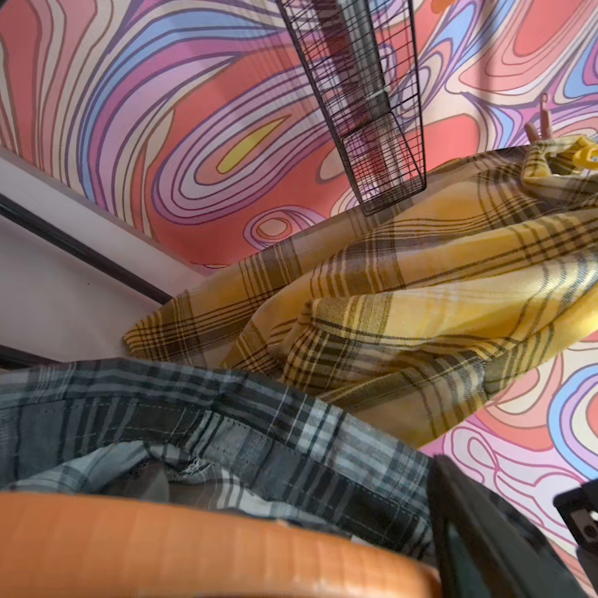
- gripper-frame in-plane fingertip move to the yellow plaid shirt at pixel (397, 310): 8.6 cm to the right and 3.6 cm down
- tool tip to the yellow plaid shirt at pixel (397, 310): 18.5 cm
